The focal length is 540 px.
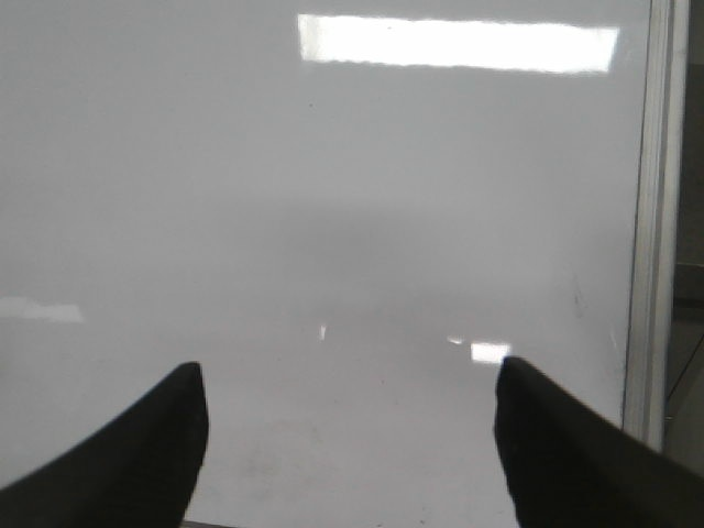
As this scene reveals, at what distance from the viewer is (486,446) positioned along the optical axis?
0.28 m

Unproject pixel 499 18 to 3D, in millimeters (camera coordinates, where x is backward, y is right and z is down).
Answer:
(-286, 76, -124)

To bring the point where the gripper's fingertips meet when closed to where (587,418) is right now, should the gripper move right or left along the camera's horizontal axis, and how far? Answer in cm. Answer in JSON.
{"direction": "right", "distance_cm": 3.7}

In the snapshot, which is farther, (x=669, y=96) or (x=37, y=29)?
(x=37, y=29)

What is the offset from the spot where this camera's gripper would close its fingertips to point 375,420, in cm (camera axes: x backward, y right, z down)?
(-16.5, 0.9, 5.6)

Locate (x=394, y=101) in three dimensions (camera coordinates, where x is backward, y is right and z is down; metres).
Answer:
(-0.289, 0.020, -0.081)

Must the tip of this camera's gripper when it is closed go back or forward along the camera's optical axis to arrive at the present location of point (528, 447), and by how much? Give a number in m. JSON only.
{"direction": "back", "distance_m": 0.020}

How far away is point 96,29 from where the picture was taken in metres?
0.30

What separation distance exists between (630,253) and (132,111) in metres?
0.28

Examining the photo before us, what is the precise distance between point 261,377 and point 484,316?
122 millimetres

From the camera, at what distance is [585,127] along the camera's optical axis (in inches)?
11.07

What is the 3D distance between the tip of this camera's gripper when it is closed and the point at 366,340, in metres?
0.17

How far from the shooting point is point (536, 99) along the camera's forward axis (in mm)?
284

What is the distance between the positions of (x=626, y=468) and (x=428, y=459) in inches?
8.61

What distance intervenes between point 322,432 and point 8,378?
0.573 ft

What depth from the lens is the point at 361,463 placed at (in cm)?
28.1

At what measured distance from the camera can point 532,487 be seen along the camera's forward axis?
0.10m

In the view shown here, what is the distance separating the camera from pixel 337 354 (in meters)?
0.28

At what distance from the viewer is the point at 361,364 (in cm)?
28.4

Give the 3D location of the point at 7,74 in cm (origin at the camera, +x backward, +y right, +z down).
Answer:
(-30.4, -19.6, -10.0)

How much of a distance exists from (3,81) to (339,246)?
0.21m

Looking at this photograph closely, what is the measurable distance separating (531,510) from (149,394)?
7.1 centimetres

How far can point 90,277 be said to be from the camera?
0.970ft
